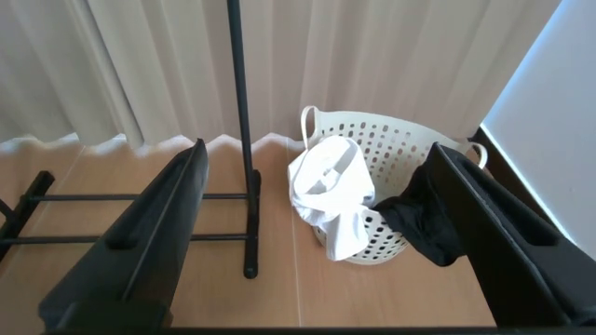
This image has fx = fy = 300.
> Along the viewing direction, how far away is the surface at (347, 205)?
65.1 centimetres
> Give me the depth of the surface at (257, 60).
103.3 centimetres
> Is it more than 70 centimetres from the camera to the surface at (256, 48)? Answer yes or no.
yes
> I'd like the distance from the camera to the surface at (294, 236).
99.5 centimetres
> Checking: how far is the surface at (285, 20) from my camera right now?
95.1 centimetres
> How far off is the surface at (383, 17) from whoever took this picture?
93.8 centimetres
